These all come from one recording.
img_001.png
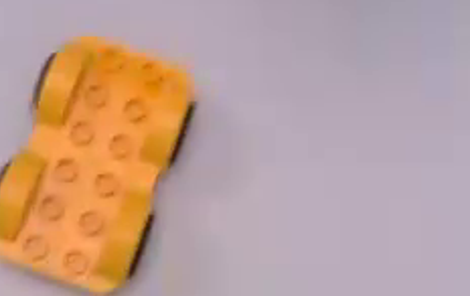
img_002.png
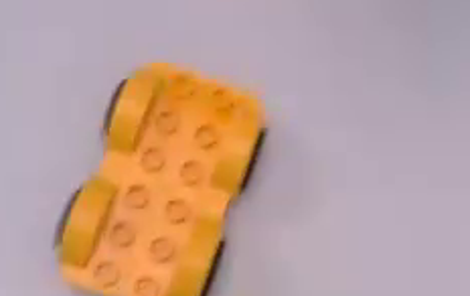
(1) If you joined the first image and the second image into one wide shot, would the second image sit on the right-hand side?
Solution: No
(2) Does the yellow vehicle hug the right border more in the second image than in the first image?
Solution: Yes
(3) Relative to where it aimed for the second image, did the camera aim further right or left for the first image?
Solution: Right
